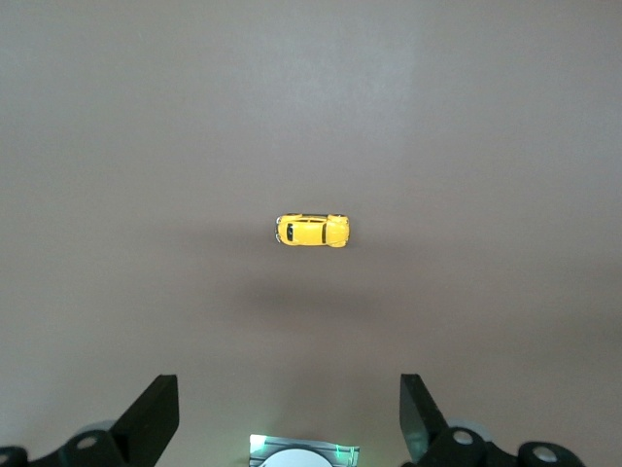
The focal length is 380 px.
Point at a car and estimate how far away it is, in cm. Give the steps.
Pixel: (312, 230)
Endpoints: (276, 231), (349, 231)
Span in the image = 349 − 276 = 73 px
Real span ≈ 10.7 cm
Distance from the camera = focal length × real span ÷ span in the image = 380 × 10.7 ÷ 73 = 55.7 cm
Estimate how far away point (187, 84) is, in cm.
52.9
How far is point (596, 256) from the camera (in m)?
0.57
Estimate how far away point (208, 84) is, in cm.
52.9
